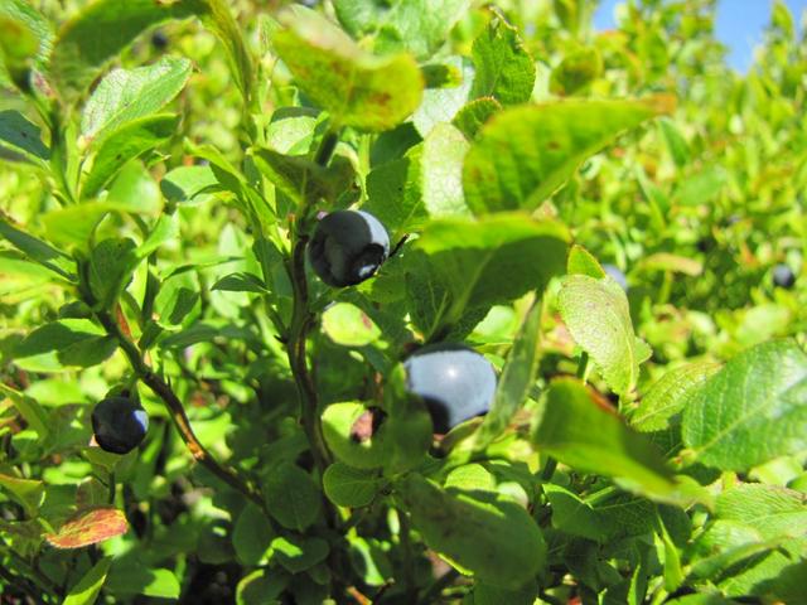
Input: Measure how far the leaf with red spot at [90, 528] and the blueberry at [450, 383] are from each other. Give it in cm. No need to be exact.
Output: ~5 cm
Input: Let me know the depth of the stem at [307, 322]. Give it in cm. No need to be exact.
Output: ~11 cm
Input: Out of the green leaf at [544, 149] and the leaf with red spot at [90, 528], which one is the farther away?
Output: the leaf with red spot
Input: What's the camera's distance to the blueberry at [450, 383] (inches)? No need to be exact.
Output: ~4 in
